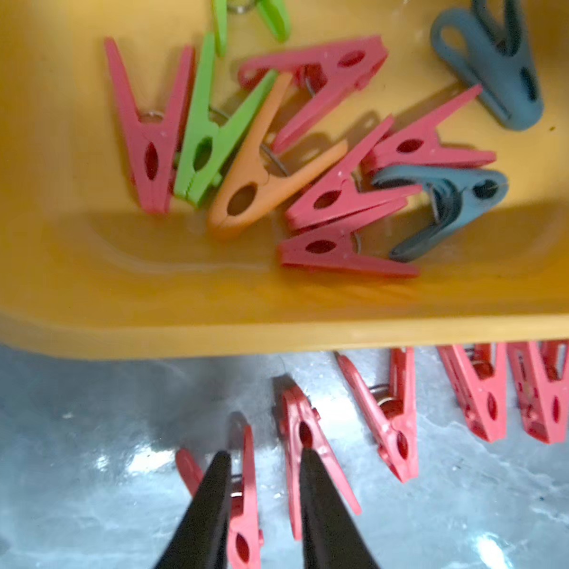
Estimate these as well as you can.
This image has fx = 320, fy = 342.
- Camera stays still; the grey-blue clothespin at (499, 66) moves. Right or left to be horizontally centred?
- Left.
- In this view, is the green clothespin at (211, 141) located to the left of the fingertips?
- Yes.
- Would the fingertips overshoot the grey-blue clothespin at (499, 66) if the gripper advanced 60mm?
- No.
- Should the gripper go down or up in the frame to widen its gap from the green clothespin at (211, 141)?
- Down.
